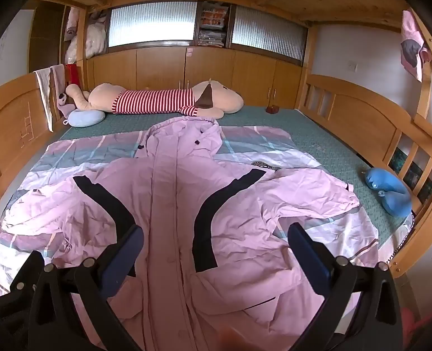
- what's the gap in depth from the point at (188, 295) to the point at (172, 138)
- 0.315 m
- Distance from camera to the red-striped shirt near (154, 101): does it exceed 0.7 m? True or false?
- true
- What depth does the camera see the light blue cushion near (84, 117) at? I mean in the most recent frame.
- 0.814 m
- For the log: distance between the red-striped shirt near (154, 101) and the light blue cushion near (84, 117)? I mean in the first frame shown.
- 0.483 m
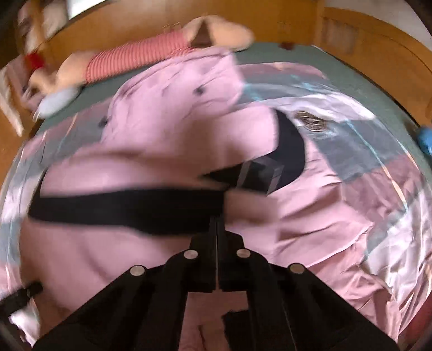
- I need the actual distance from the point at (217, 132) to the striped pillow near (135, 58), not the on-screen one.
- 0.753 m
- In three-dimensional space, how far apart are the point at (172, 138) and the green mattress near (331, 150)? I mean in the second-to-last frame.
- 0.928 m
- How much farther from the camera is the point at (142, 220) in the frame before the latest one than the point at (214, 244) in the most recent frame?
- 0.287 m
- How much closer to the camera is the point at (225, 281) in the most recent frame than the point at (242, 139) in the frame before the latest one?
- 0.769 m
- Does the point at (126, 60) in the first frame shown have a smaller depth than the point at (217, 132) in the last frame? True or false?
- false
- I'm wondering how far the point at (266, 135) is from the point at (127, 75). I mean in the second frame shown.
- 0.799 m
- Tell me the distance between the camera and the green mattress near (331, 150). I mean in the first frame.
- 0.894 m
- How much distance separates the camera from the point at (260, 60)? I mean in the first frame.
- 1.227 m
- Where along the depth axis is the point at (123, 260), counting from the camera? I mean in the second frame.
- 0.135 m
